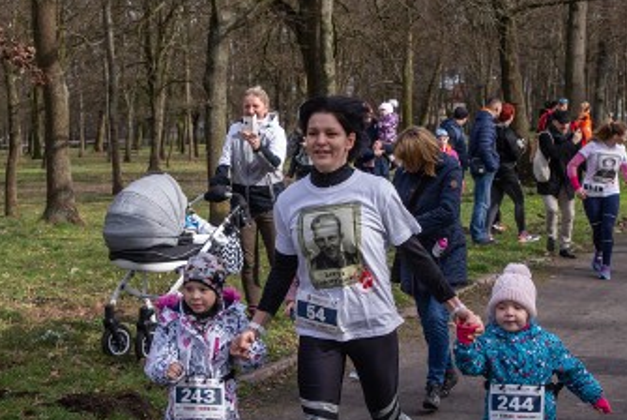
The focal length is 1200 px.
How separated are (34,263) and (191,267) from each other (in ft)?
33.8

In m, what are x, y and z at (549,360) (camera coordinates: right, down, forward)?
(1.10, 0.70, 5.62)

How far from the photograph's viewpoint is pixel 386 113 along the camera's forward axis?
1754cm

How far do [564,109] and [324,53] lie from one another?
142 inches

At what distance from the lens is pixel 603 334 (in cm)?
1112

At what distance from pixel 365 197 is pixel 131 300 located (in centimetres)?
737

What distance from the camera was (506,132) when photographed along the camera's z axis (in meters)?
18.5

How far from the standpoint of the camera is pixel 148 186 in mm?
9631

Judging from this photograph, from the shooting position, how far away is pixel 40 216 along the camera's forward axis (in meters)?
22.0

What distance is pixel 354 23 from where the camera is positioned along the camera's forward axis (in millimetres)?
28946

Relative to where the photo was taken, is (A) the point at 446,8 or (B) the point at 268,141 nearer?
(B) the point at 268,141

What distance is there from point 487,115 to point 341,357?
39.2ft

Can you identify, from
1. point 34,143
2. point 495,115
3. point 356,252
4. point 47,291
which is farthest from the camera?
point 34,143

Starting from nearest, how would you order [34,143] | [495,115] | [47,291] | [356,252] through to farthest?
[356,252], [47,291], [495,115], [34,143]

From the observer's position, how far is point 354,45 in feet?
120

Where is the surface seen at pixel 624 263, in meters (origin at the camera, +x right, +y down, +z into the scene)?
(4.01, 0.69, 15.66)

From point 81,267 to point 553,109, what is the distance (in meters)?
6.89

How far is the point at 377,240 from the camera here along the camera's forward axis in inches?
218

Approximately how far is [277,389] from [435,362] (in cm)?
134

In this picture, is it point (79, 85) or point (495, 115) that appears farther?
point (79, 85)

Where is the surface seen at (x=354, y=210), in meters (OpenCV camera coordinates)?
(0.19, 0.01, 5.49)

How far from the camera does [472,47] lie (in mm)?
38815

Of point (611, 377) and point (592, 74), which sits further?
point (592, 74)
